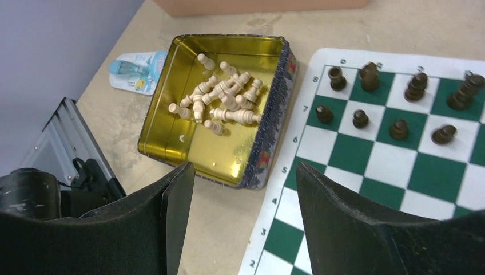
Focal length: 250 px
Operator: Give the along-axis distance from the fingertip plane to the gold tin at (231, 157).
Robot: approx. 0.100 m
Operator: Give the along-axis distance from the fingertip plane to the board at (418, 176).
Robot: approx. 0.034 m
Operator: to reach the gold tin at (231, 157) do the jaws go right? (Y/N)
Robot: N
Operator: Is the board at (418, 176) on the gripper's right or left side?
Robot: right
